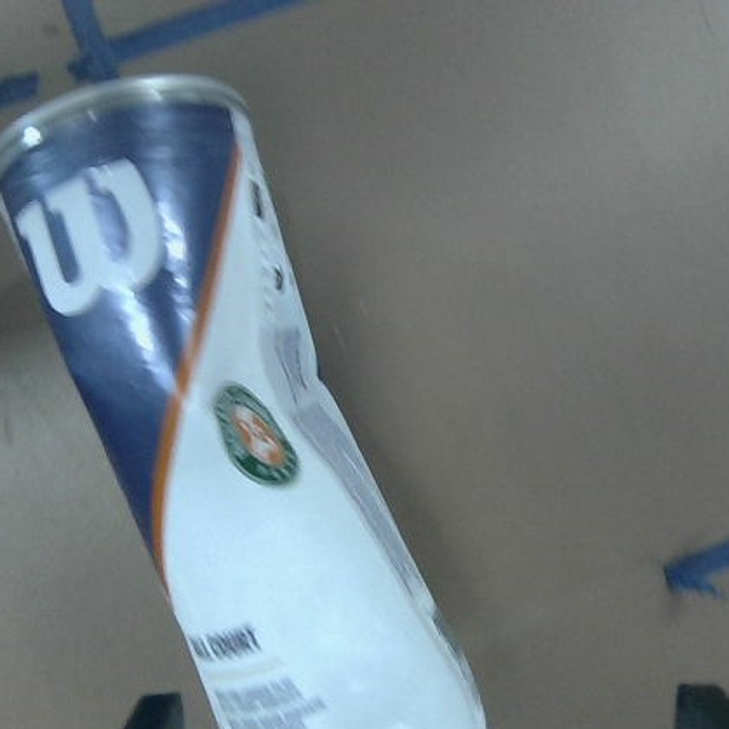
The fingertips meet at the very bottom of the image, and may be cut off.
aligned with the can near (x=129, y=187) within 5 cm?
No
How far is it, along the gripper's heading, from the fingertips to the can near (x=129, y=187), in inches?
Roughly 1.7 in
